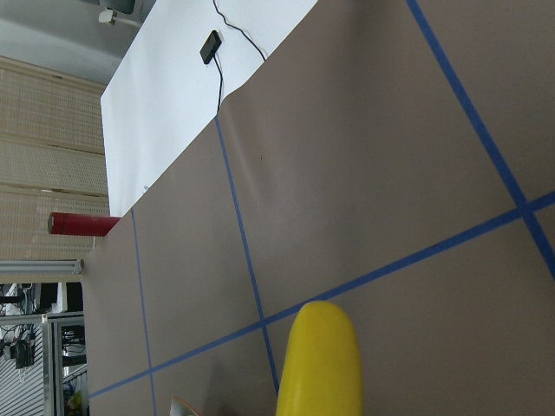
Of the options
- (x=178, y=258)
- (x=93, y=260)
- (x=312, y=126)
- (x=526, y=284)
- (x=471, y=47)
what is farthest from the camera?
(x=93, y=260)

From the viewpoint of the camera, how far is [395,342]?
0.459 meters

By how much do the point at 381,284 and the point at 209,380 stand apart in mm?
407

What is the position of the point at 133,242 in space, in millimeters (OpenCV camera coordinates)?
(-360, 89, 1003)

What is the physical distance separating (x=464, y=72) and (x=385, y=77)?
0.324 ft

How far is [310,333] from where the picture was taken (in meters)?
0.176

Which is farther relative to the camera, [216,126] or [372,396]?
[216,126]

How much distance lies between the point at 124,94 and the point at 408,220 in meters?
1.258

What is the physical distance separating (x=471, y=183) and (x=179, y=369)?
2.145 ft

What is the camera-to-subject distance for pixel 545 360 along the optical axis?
35.2 cm

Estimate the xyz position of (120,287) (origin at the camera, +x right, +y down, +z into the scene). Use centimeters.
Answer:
(-40.6, 20.9, 103.8)

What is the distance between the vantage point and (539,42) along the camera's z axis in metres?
0.376

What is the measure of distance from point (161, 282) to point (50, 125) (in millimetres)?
1640

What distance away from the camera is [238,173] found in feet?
2.319

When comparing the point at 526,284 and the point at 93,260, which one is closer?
the point at 526,284

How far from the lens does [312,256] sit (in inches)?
22.17

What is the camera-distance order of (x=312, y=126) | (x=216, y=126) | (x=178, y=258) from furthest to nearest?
(x=178, y=258)
(x=216, y=126)
(x=312, y=126)

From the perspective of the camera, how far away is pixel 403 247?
46.3 cm

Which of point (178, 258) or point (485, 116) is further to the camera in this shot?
point (178, 258)

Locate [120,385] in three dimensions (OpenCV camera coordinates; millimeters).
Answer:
(-387, 441, 986)

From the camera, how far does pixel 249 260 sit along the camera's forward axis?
2.183 ft

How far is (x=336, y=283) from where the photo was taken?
0.528 m

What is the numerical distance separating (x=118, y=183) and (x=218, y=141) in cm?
76.8
